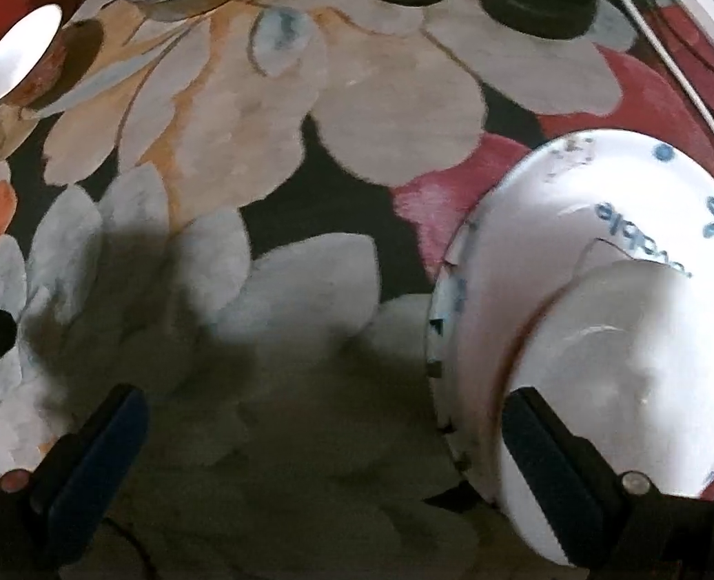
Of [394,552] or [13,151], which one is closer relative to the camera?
[394,552]

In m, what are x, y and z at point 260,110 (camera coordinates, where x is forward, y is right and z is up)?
(0.255, -0.061, 0.118)

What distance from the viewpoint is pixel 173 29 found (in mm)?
280

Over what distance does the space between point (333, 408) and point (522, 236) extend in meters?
0.129

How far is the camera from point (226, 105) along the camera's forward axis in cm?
25.8

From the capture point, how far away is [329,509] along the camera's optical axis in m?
0.210

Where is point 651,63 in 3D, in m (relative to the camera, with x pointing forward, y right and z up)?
(0.234, 0.234, 0.170)

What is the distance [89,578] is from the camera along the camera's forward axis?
21.1cm

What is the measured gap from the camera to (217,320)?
234mm

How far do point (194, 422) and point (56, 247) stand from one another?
0.563ft

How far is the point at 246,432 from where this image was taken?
22.2 cm

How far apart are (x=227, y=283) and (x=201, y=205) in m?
0.054

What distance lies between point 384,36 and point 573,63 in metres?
0.136

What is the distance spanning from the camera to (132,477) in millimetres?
223

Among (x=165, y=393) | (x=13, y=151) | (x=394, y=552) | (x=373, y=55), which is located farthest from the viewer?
(x=13, y=151)

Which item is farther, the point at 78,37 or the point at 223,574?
the point at 78,37

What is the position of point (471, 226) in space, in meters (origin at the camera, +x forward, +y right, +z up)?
(0.172, 0.048, 0.026)

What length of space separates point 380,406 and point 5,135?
1.371 ft

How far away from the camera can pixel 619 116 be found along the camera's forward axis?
0.230 metres

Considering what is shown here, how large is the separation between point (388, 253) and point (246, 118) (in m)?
0.131

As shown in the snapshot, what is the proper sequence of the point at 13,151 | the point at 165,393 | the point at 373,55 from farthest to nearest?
1. the point at 13,151
2. the point at 373,55
3. the point at 165,393

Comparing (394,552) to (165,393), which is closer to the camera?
(394,552)

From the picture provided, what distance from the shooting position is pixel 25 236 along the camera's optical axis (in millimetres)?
262
